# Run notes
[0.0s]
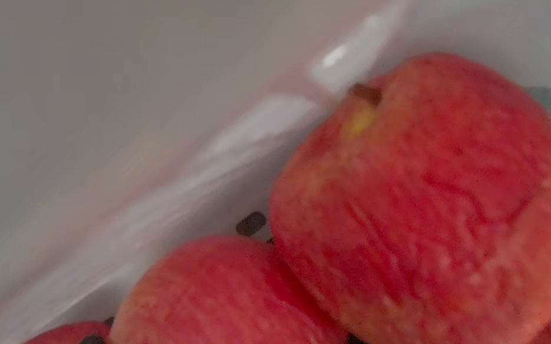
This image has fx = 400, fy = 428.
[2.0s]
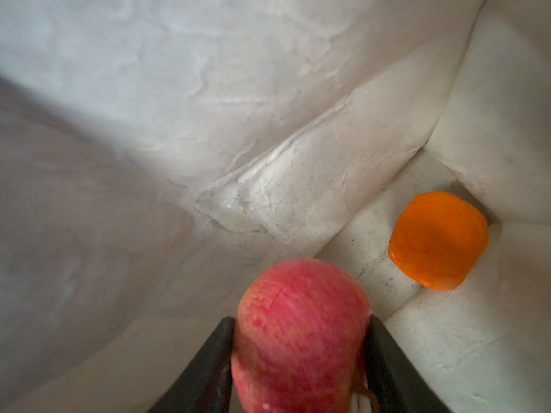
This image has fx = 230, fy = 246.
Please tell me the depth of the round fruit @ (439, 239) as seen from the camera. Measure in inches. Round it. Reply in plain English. The round fruit @ (439, 239) has a depth from the camera of 6in.
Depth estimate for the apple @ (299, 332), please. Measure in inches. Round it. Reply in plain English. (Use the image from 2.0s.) The apple @ (299, 332) lies at roughly 3in from the camera.
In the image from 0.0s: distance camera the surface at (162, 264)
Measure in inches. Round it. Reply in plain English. The camera sees the surface at (162, 264) at a depth of 4in.
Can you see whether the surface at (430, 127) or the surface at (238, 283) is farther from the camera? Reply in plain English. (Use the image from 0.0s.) Depth comparison of the surface at (430, 127) and the surface at (238, 283): the farther is the surface at (238, 283).
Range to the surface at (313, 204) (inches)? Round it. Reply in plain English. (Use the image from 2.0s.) The distance between the lens and the surface at (313, 204) is 7in.
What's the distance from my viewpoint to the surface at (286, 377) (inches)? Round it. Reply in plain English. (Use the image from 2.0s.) In camera coordinates, the surface at (286, 377) has a depth of 3in.
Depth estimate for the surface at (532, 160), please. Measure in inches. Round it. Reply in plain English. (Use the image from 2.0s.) The depth of the surface at (532, 160) is 5in.
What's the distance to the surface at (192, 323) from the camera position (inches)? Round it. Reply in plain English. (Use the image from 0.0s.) The picture puts the surface at (192, 323) at a depth of 3in.
